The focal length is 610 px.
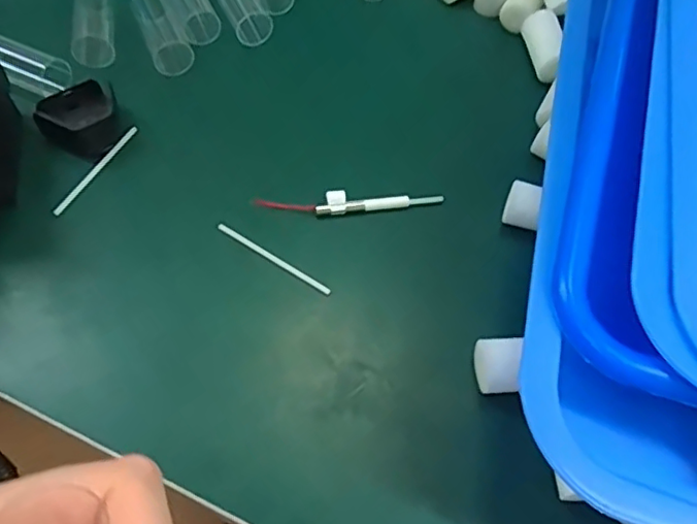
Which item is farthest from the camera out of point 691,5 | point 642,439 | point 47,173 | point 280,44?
point 280,44

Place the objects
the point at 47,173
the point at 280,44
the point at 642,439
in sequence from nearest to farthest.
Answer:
the point at 642,439 → the point at 47,173 → the point at 280,44

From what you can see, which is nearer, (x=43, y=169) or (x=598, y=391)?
(x=598, y=391)

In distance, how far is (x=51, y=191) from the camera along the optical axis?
0.281 meters

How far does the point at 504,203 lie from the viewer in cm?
28.8

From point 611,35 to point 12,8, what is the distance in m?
0.389

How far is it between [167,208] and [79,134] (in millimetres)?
54

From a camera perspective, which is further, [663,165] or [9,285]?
[9,285]

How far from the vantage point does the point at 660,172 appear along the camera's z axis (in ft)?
0.716

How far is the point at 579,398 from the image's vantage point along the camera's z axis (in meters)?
0.217

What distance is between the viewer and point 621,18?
0.264 m

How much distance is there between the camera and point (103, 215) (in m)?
0.286

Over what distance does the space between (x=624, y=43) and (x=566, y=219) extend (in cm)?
9.5

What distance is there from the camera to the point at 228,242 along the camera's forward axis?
27.9 cm

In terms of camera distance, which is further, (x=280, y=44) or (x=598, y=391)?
(x=280, y=44)

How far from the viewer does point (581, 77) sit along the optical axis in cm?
25.6

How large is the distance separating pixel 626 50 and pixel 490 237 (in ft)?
0.320

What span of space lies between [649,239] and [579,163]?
0.131 ft

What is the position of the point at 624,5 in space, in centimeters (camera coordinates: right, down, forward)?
(12.1, -11.3, 26.7)

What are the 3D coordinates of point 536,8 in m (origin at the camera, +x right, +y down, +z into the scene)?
(0.110, -0.148, 0.354)

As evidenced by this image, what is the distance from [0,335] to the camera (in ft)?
0.835

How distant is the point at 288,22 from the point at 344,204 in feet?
0.462

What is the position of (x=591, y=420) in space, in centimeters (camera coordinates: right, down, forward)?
(8.5, 5.6, 21.4)
